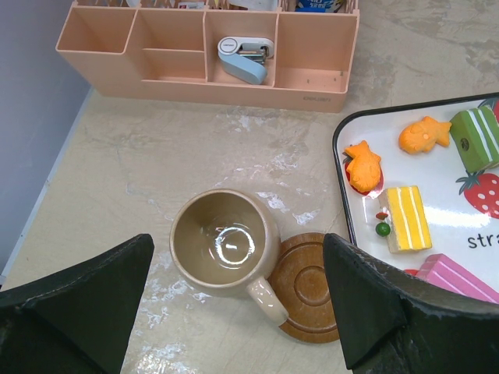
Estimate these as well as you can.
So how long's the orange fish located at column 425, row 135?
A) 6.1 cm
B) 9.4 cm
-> A)
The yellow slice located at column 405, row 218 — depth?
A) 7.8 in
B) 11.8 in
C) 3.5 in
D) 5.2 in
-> B)
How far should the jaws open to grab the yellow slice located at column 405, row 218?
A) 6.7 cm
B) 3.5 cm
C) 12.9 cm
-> B)
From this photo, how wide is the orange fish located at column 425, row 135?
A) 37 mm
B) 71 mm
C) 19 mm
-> A)
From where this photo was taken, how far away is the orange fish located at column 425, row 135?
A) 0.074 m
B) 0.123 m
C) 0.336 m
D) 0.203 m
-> C)
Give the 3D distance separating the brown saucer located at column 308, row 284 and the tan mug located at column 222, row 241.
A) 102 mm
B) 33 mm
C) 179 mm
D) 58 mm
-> A)
